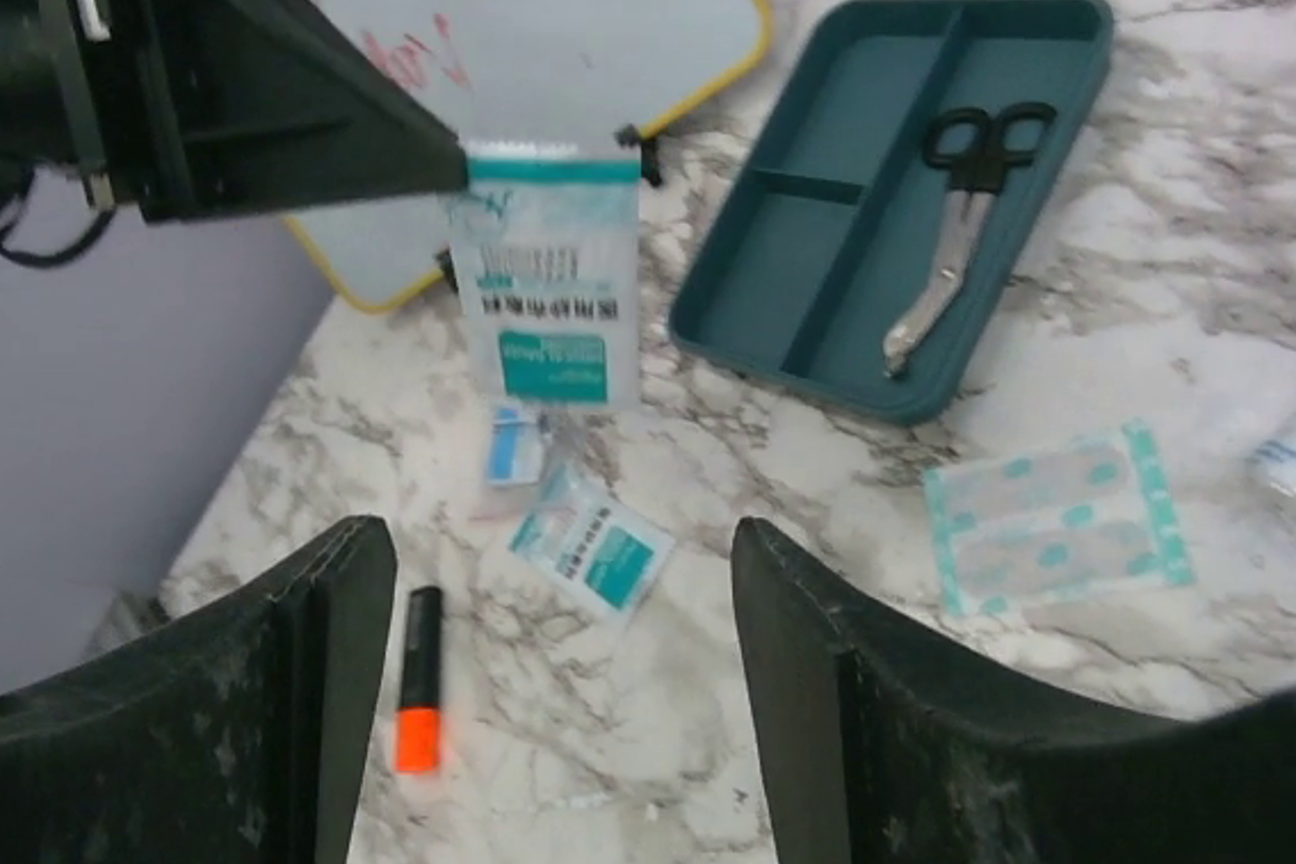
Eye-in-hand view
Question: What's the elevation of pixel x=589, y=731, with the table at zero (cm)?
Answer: 0.0 cm

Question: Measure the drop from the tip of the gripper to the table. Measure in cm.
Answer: 26.9 cm

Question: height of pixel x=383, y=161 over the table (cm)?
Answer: 25.7 cm

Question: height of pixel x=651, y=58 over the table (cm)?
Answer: 5.2 cm

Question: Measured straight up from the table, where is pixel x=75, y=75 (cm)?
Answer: 32.1 cm

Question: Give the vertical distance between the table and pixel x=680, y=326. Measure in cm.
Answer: 2.0 cm

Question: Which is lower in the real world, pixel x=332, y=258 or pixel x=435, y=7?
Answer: pixel x=332, y=258

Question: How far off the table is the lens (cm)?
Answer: 38.2 cm

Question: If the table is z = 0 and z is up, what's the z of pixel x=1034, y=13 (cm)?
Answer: 1.6 cm

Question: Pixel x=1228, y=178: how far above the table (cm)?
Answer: 0.0 cm

